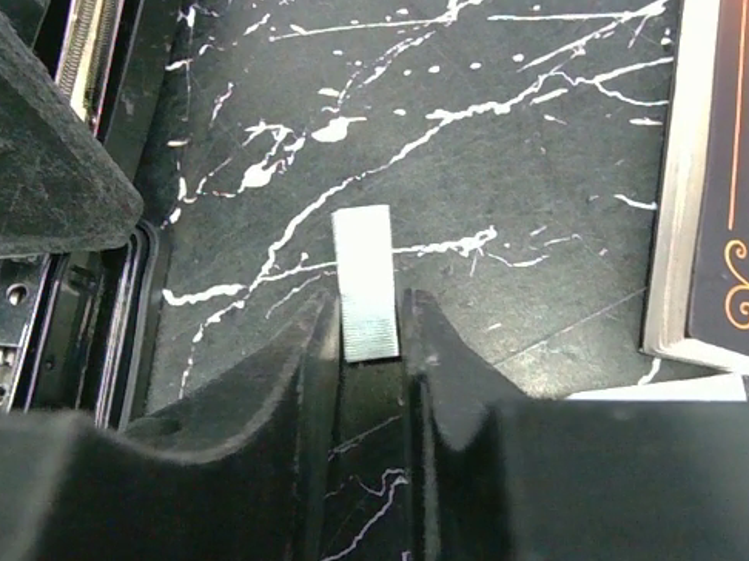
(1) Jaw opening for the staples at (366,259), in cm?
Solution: Around 1.2 cm across.
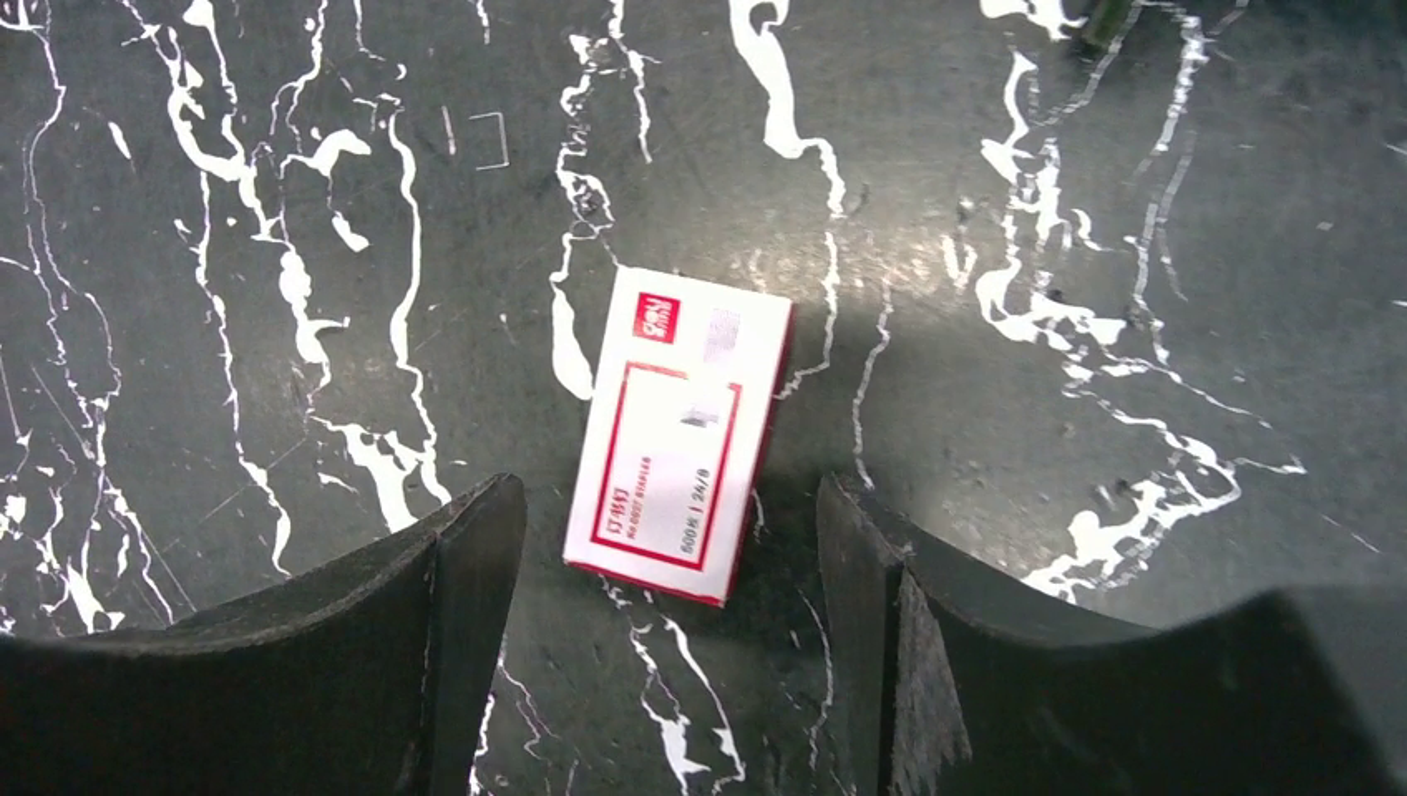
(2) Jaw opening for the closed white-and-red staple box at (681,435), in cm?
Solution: Around 4.0 cm across.
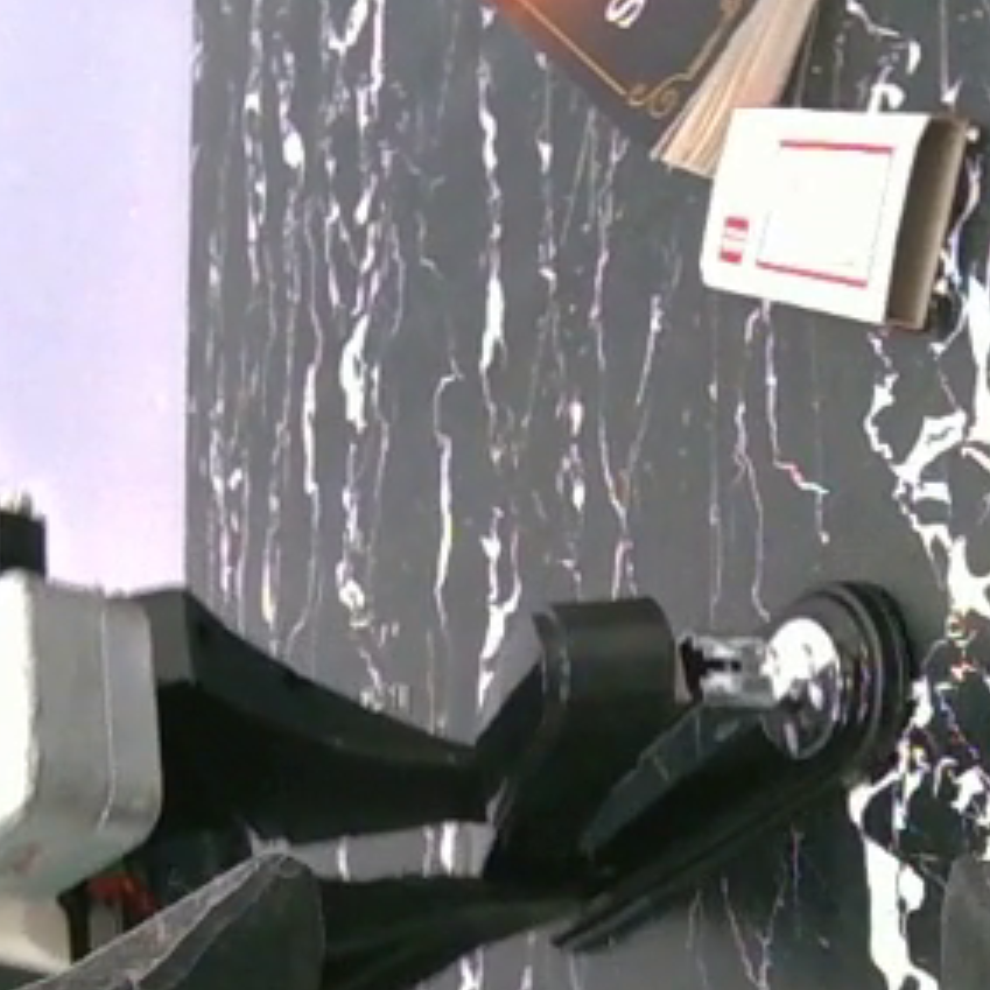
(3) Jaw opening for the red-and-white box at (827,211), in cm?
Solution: Around 3.8 cm across.
